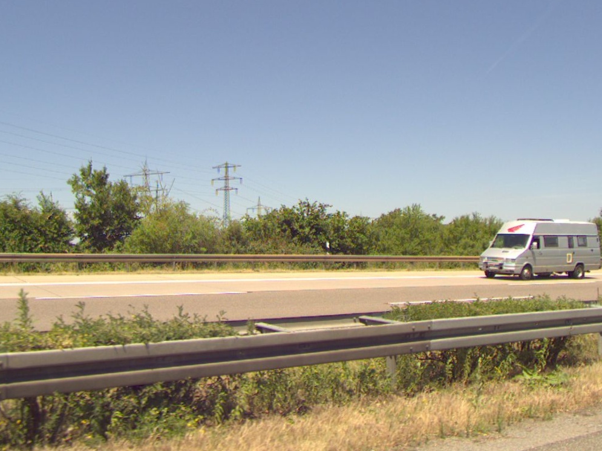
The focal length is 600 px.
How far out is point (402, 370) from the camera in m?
6.43

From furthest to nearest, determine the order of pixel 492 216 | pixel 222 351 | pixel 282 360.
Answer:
pixel 492 216
pixel 282 360
pixel 222 351

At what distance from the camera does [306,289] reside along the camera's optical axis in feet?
55.8

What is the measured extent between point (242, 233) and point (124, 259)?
20.9ft

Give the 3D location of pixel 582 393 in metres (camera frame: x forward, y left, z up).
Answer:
(6.12, -2.71, -1.58)

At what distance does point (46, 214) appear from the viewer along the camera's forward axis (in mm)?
23960

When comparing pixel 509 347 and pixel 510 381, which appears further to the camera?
pixel 509 347

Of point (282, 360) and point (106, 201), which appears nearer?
point (282, 360)

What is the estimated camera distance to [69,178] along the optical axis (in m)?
27.1

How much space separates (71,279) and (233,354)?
14293mm

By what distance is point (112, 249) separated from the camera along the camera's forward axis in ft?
83.7

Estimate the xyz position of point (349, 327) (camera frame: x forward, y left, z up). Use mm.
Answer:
(5397, -417, -879)

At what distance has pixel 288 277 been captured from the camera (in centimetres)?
2120

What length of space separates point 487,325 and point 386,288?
38.7ft

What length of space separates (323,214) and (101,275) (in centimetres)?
1658

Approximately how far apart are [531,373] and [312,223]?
27.3 m

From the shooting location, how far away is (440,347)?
6528 mm

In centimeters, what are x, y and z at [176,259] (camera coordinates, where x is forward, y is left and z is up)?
(2717, 579, -153)

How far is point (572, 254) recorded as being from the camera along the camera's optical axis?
29.2m

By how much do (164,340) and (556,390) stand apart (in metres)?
3.93

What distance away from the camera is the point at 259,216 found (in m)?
31.8

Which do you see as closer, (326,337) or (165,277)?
(326,337)

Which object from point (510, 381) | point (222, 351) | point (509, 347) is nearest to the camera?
point (222, 351)
